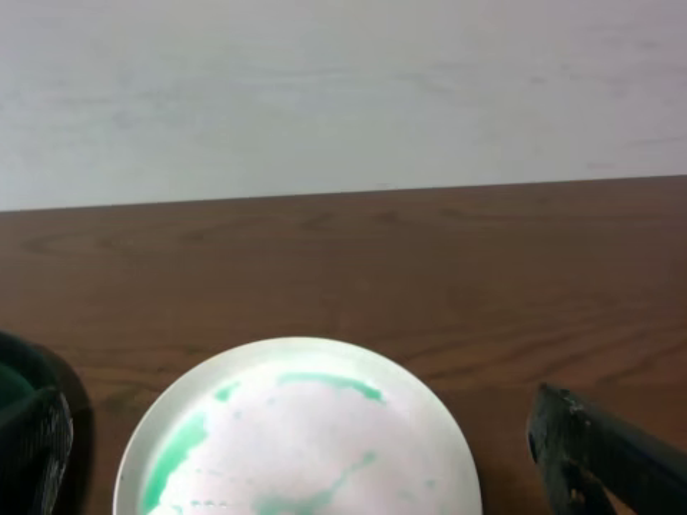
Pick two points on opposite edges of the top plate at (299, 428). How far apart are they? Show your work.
Real size ≈ 18.3 cm
Edge pixels: (138, 426), (457, 426)
Apparent size = 457 − 138 = 319 px
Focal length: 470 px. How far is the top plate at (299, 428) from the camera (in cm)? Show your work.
Depth = focal length × real size ÷ apparent size = 470 × 18.3 ÷ 319 = 27.0 cm
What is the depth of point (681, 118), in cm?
55.7
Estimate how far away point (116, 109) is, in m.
0.571
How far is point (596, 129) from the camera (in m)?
0.568
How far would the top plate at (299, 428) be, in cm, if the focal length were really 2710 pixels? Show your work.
Depth = focal length × real size ÷ apparent size = 2710 × 18.3 ÷ 319 = 155.5 cm
